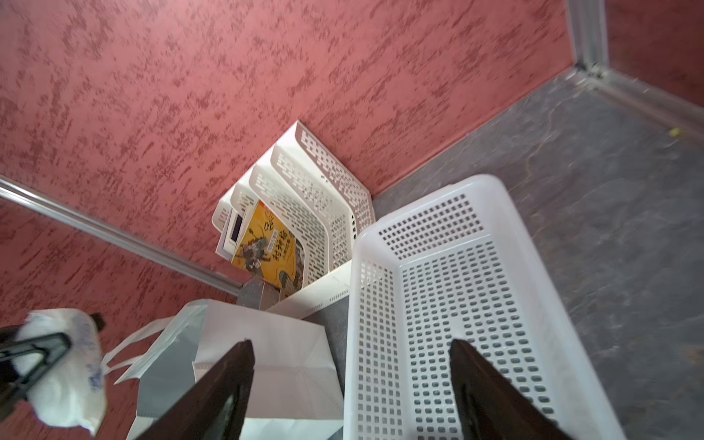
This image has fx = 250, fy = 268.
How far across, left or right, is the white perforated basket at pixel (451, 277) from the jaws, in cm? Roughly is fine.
right 17
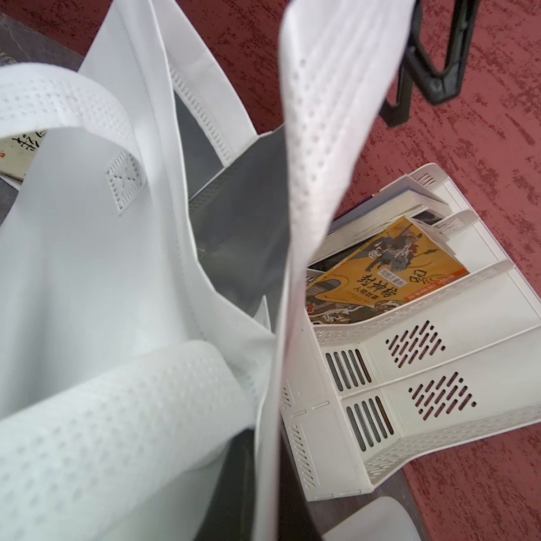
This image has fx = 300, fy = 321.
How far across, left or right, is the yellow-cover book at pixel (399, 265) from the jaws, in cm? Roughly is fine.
right 18
